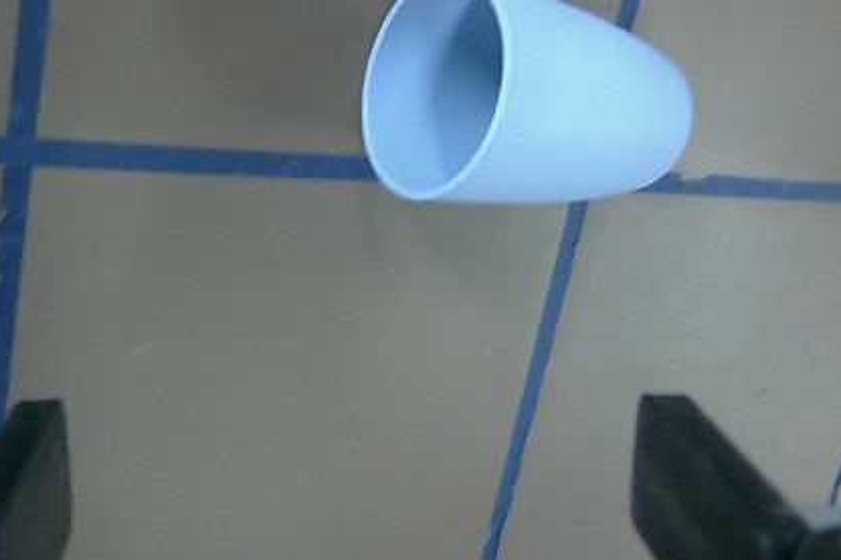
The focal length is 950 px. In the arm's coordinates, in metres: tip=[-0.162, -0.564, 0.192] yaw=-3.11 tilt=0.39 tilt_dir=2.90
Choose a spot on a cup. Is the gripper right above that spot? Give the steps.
Cup: pixel (530, 87)
Spot straight below the gripper: (124, 151)
Gap right in the picture ≈ 0.112 m
Gap up in the picture ≈ 0.026 m
Picture right, in the arm's axes = (cos(yaw), sin(yaw)) = (cos(-3.11), sin(-3.11)) = (-1.000, -0.032)
Picture up, in the arm's axes = (-sin(yaw), cos(yaw)) = (0.032, -1.000)
Move = gap right × picture right + gap up × picture up = 0.112 × (-1.000, -0.032) + 0.026 × (0.032, -1.000) = (-0.111, -0.030) m
Goal = tip + move = (-0.162, -0.564) + (-0.111, -0.030) = (-0.273, -0.594) m
Length of the move = √((-0.111)² + (-0.030)²) = 0.115 m
Lined up (within 0.02 m)? 0.115 ≥ 0.02, so no
